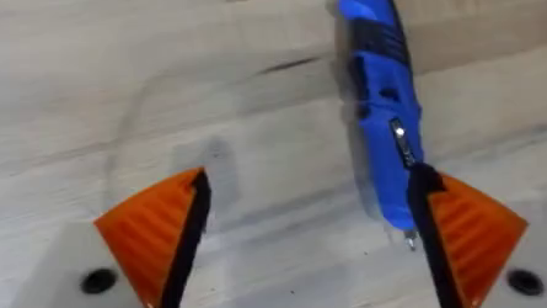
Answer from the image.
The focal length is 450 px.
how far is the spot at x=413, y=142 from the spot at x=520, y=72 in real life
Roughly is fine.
Approximately 160 millimetres.
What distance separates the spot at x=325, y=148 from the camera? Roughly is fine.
The depth is 390 millimetres.
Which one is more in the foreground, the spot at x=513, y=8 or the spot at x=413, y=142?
The spot at x=413, y=142.
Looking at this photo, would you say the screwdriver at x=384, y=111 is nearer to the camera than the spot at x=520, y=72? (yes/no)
yes
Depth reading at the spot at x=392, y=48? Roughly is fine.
363 millimetres.
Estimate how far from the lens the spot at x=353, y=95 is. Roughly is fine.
Somewhere near 394 millimetres.
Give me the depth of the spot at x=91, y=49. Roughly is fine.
Estimated at 349 millimetres.
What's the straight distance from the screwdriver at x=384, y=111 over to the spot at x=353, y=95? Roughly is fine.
roughly 40 millimetres
